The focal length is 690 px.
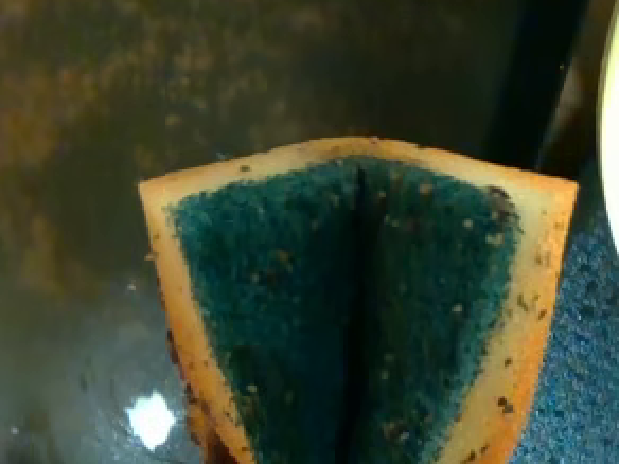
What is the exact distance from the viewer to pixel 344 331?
0.08 metres

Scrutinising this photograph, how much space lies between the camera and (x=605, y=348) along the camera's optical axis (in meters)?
0.20

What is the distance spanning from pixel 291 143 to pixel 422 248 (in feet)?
0.41

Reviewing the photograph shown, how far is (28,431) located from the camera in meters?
0.21

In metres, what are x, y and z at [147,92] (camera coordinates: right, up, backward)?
(-0.045, 0.039, -0.198)

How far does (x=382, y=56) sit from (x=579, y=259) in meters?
0.08

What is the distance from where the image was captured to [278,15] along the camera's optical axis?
0.20 meters

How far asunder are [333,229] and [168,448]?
0.495ft

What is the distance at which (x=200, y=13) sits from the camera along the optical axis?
19.6 centimetres

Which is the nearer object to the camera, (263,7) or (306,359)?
(306,359)

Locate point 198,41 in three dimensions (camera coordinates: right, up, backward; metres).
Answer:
(-0.030, 0.052, -0.196)

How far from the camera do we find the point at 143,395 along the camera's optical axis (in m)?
0.21

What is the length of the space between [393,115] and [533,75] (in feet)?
0.13

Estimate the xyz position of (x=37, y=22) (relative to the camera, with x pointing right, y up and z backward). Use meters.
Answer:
(-0.075, 0.057, -0.197)

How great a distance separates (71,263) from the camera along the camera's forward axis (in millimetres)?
203

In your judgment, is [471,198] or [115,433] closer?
[471,198]

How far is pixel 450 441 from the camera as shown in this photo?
0.248 ft

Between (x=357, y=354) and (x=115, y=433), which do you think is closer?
(x=357, y=354)

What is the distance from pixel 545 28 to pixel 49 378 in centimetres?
17.4

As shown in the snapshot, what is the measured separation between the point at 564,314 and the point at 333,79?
0.315 feet

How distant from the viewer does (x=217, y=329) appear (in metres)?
0.08
